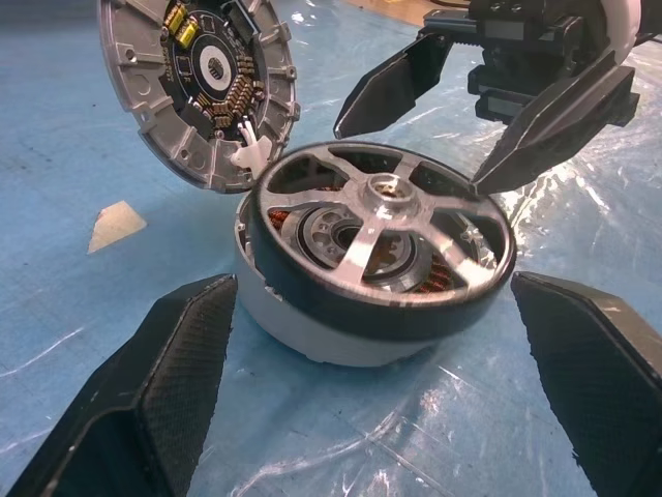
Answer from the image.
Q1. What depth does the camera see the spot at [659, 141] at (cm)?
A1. 36.8 cm

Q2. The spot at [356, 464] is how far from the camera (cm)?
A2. 12.3 cm

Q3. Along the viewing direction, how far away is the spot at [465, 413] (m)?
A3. 0.141 m

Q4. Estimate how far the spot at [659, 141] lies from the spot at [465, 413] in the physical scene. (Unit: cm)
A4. 37.5 cm

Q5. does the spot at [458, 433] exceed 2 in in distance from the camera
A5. yes

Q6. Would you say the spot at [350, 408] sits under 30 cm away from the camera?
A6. yes

